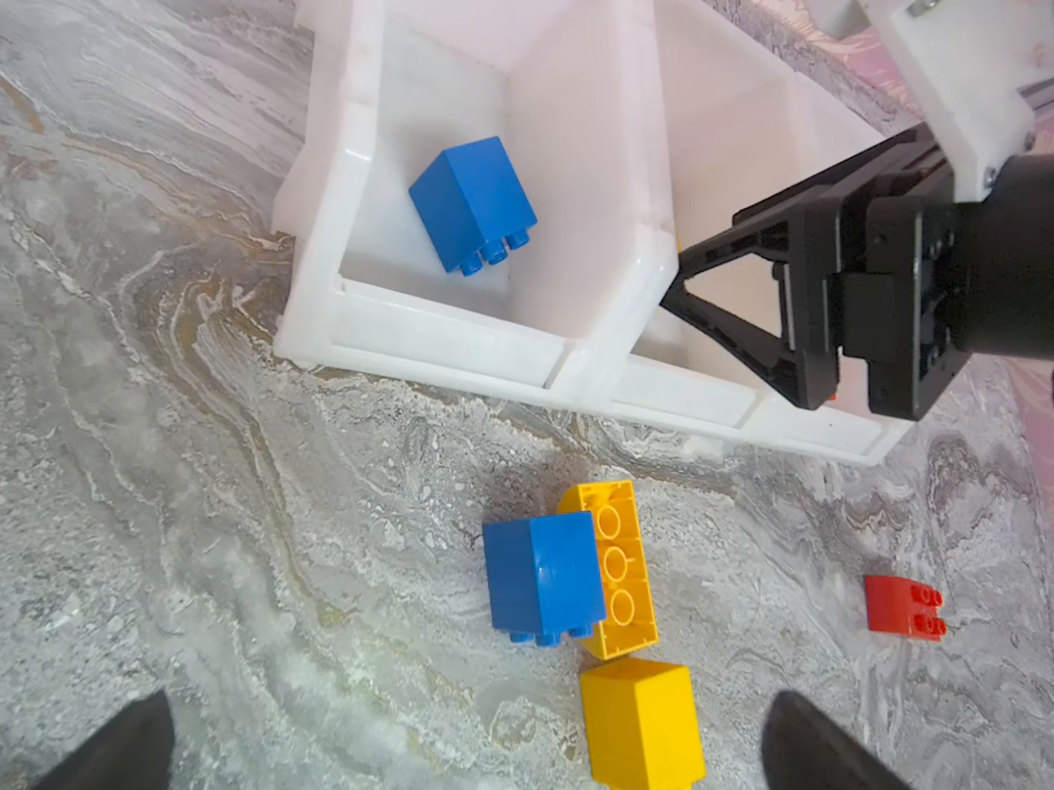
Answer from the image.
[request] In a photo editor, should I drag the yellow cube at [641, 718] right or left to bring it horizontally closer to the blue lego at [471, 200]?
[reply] left
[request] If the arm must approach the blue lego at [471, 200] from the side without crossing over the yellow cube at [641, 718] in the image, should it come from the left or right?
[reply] left
